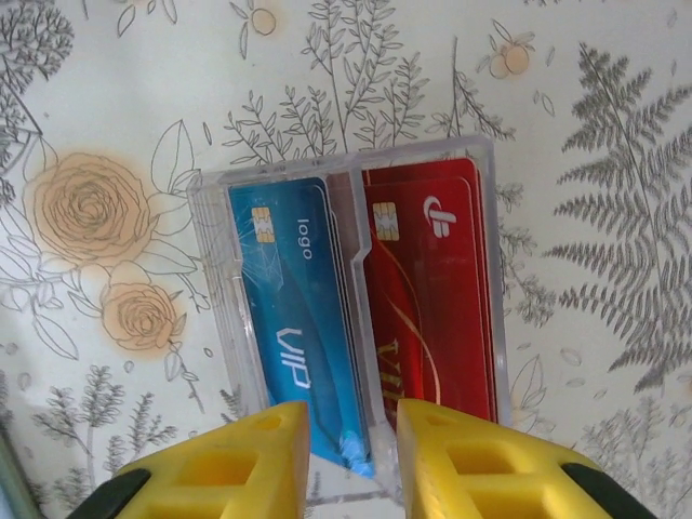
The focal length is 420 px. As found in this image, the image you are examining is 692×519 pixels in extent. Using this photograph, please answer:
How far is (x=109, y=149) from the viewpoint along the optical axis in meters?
0.14

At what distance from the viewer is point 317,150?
0.508 ft

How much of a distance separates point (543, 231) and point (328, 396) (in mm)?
114

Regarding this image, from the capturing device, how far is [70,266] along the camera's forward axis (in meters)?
0.15

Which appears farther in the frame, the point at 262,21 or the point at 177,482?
the point at 262,21

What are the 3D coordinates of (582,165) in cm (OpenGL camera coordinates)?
(9.6, 3.8, -17.2)

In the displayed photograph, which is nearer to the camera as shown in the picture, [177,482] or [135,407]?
[177,482]

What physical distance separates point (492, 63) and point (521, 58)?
12 mm

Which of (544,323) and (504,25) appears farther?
(544,323)

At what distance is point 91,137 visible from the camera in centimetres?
14.2

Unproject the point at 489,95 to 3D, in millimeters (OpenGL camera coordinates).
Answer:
(53, 62, -160)

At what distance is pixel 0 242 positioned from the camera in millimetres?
144

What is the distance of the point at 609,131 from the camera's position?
0.560 ft

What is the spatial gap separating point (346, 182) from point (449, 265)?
34mm

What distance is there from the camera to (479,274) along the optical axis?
10.5cm

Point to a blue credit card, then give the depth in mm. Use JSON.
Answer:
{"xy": [287, 292], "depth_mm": 122}

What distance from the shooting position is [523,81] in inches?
6.35

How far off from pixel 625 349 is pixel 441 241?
0.14 meters
